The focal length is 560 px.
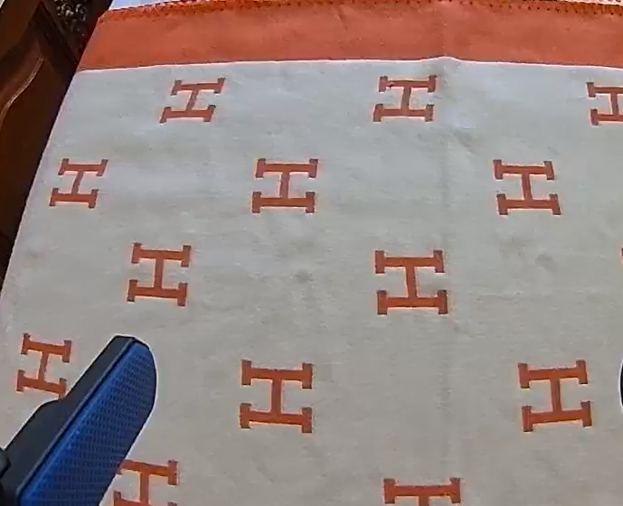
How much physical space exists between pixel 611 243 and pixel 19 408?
17.38 inches

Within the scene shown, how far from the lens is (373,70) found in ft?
1.419

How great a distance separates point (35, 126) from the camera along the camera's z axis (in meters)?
0.576

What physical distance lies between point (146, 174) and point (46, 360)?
16.2 centimetres

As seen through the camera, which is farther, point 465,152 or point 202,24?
point 202,24

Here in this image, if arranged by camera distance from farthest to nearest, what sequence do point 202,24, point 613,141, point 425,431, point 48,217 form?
point 202,24
point 48,217
point 613,141
point 425,431

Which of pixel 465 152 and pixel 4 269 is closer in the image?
pixel 465 152

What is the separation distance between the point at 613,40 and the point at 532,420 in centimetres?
34.0

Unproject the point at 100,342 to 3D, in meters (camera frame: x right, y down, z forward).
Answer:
(-0.149, 0.066, 0.371)

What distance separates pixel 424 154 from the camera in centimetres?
39.7

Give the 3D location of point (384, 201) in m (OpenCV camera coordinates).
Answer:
(0.051, -0.035, 0.385)

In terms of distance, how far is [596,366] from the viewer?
321mm

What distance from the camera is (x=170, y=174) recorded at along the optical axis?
417 millimetres

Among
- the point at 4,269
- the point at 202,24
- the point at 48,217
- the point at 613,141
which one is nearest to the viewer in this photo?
the point at 613,141

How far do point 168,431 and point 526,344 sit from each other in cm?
23.7

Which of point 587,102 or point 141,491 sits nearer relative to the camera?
point 141,491

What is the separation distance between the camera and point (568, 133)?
1.273 feet

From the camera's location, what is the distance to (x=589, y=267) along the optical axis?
1.138 feet

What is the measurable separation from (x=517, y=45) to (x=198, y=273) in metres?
0.319

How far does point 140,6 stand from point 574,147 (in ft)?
1.406

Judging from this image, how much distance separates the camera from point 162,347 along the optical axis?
0.365 meters

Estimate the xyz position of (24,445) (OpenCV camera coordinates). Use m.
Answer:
(-0.049, 0.033, 0.081)

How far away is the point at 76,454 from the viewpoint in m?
0.087
